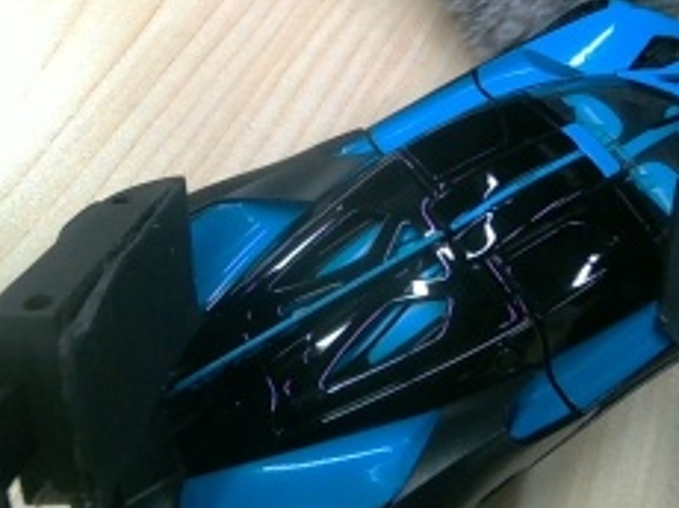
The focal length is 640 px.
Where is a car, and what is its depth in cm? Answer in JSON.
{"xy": [429, 261], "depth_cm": 10.0}
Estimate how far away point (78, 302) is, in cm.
6.5
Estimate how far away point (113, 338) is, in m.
0.068
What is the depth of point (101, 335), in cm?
6.6
